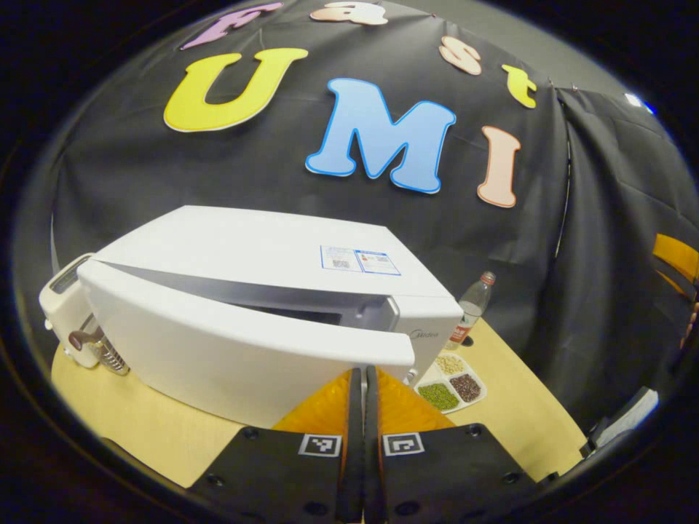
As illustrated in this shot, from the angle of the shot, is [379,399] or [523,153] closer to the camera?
[379,399]

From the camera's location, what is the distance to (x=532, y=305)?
736 millimetres

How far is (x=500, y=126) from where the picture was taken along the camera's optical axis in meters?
0.51

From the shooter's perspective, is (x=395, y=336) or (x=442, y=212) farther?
(x=442, y=212)

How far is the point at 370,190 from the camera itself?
539mm

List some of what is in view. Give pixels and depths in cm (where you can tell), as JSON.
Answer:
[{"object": "wooden table", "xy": [148, 429]}, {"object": "water bottle", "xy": [472, 306]}, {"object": "white microwave", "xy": [258, 244], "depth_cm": 26.6}, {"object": "white toaster", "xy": [65, 306]}]

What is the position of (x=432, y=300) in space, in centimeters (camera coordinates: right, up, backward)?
(8.3, -4.3, -22.0)

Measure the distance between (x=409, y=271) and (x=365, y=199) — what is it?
0.33 m

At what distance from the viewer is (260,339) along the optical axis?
0.13 metres

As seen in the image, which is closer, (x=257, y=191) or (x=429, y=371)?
(x=429, y=371)

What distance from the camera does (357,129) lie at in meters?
0.47

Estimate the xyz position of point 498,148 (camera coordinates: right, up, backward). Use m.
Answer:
(0.461, 0.411, -0.538)

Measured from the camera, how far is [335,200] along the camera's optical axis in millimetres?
535

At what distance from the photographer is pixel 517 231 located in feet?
2.09

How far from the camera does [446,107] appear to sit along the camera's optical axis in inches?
18.54

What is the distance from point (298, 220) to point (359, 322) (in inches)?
9.56

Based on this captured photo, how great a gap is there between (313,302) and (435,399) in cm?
34.7

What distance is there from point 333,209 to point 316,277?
361 millimetres
